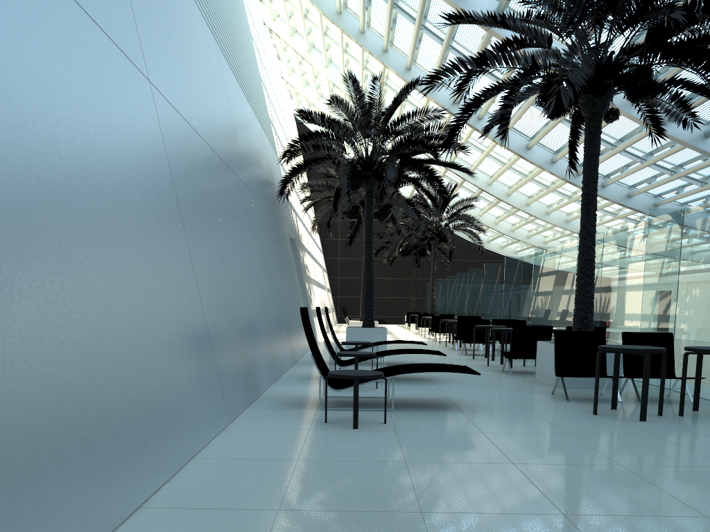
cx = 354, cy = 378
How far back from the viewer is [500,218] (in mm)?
31125

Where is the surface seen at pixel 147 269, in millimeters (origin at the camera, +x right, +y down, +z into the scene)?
(-1530, -806, 4453)

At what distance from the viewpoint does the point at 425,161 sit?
1462 centimetres

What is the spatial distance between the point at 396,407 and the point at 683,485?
347cm

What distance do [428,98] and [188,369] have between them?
18.4 meters

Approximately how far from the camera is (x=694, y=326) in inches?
331

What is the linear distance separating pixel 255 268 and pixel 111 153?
17.7 ft

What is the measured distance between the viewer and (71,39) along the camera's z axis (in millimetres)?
3895

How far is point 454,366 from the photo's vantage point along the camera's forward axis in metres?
7.39

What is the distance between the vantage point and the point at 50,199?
3.17m

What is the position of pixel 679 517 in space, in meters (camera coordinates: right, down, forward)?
(1.86, 0.80, 3.46)

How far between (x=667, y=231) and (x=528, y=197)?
18.9m

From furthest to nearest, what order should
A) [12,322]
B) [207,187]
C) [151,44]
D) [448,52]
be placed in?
1. [448,52]
2. [207,187]
3. [151,44]
4. [12,322]

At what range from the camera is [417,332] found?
2748 centimetres

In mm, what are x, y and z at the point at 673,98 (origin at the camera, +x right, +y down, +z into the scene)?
(5263, -4636, 9986)

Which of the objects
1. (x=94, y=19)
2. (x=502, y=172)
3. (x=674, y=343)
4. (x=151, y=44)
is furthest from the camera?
(x=502, y=172)

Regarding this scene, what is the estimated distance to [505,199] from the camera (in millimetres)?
26449

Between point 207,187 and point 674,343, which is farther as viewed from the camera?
point 674,343

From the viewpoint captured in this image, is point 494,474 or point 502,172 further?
point 502,172

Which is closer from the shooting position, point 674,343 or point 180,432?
point 180,432

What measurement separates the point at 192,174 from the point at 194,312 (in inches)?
76.9

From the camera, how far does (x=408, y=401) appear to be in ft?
24.8

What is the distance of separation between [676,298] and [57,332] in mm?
8615
